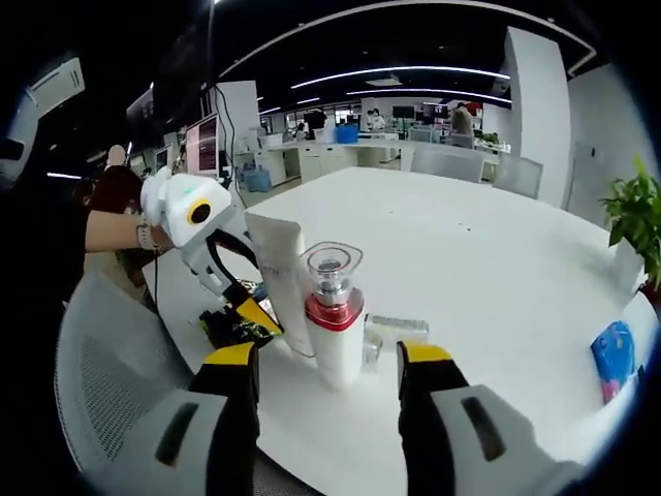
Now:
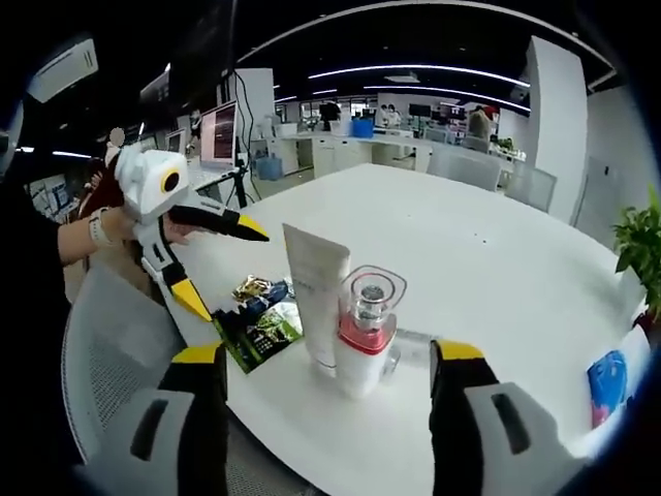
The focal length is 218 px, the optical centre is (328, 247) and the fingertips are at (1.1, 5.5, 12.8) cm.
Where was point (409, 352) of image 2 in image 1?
[393, 340]
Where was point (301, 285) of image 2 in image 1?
[266, 270]
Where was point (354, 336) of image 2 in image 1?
[320, 313]
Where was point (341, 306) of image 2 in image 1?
[302, 283]
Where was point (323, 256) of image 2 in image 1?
[280, 236]
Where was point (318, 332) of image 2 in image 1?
[291, 318]
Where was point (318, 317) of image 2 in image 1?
[287, 302]
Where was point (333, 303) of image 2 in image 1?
[295, 282]
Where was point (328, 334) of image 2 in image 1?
[301, 319]
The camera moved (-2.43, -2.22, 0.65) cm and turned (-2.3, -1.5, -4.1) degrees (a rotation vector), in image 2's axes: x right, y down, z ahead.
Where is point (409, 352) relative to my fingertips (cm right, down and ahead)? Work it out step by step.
Same point in image 1: (393, 340)
Lens distortion: too large to triangulate
Depth ~ 24.6 cm
Right of the camera ~ 10.5 cm
Down from the camera ~ 13.6 cm
Offset = (right, down, depth) - fingertips = (10.5, 13.6, 24.6) - (1.1, 5.5, 12.8) = (9.4, 8.1, 11.8) cm
Would closing now pinch that exact spot? no
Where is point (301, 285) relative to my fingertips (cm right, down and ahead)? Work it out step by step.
Same point in image 1: (266, 270)
Lens distortion: small
Without the rotation = (266, 270) rotated by (2.3, 1.5, 4.1) degrees = (271, 257)
Parallax in x = 271 - 301 = -30 px
Pixels from centre = 271 - 328 = -57 px
Depth = (focal length * move right - pixels from centre * move ahead) / parallax = (218 * (-2.43) - (-57) * 0.65) / (-30) = (-529.74 - (-37.05)) / (-30) = -492.69 / (-30) = 16.4 cm
Right of the camera = (x - centre x) * depth / focal length = (301 - 328) * 16.4 / 218 = -2.0 cm
Down from the camera = (y - centre y) * depth / focal length = (285 - 247) * 16.4 / 218 = 2.9 cm
Offset = (right, down, depth) - fingertips = (-2.0, 2.9, 16.4) - (1.1, 5.5, 12.8) = (-3.1, -2.6, 3.6) cm
Would closing now pinch that exact spot? no
